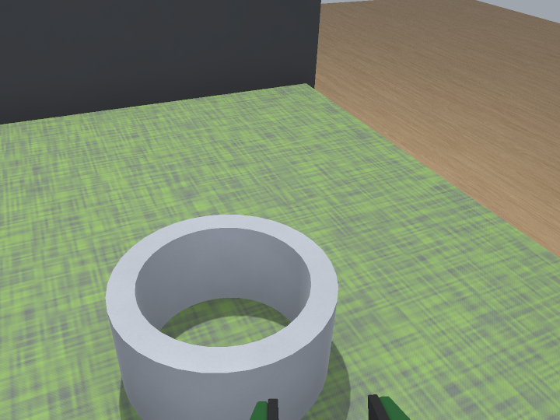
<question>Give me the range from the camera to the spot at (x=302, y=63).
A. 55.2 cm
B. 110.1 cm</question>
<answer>A. 55.2 cm</answer>
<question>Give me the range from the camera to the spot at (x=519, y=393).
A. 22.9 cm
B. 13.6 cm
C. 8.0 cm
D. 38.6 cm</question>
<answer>A. 22.9 cm</answer>
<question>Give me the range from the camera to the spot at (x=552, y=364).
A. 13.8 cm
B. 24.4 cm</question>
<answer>B. 24.4 cm</answer>
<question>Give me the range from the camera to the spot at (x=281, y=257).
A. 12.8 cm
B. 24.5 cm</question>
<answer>B. 24.5 cm</answer>
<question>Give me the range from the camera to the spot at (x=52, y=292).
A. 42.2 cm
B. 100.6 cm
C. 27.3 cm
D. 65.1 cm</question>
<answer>C. 27.3 cm</answer>
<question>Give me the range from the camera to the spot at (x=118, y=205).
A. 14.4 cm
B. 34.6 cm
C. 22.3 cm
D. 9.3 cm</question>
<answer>B. 34.6 cm</answer>
